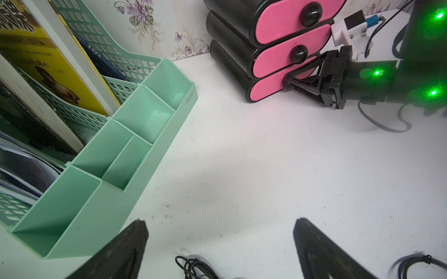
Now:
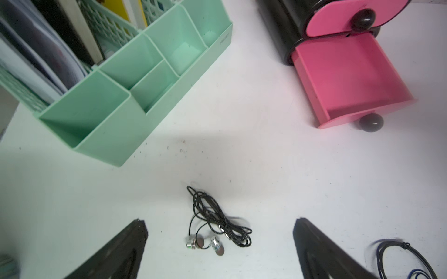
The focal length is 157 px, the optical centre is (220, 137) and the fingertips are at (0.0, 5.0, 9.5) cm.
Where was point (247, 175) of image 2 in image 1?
[238, 224]
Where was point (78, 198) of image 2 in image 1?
out of view
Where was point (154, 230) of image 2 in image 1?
out of view
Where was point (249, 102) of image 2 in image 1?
[224, 147]
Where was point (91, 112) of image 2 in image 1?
[69, 206]
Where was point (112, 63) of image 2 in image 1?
[84, 154]
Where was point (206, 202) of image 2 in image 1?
[199, 270]
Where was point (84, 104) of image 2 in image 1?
[61, 201]
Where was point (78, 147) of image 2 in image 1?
[50, 253]
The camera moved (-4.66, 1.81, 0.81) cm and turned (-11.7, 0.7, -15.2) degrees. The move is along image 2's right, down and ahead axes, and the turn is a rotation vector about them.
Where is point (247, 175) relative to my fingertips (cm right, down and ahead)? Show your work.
Match in image 1: (238, 224)
Lens distortion: small
Without the rotation = (238, 224) rotated by (11.7, -0.7, 15.2) degrees = (217, 187)
Shift in x = 217 − 247 = -30 px
Pixels from centre = 217 − 220 = -3 px
Depth = (focal length × move right − pixels from centre × move ahead) ÷ shift = (157 × (-4.66) − (-3) × 0.81) ÷ (-30) = (-731.62 − (-2.43)) ÷ (-30) = -729.19 ÷ (-30) = 24.3 cm
Right of the camera ≈ 4.2 cm
Down from the camera ≈ 5.5 cm
From the fingertips = (right, down, depth) − fingertips = (4.2, 5.5, 24.3) − (0.0, 5.0, 9.5) = (4.2, 0.5, 14.8) cm
Between the fingers? no
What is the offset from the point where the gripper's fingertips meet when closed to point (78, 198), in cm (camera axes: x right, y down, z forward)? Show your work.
Match in image 1: out of view, so can't triangulate
Depth ≈ 22.6 cm
Right of the camera ≈ -20.5 cm
Down from the camera ≈ 8.3 cm
From the fingertips = (right, down, depth) − fingertips = (-20.5, 8.3, 22.6) − (0.0, 5.0, 9.5) = (-20.5, 3.3, 13.1) cm
Between the fingers? no
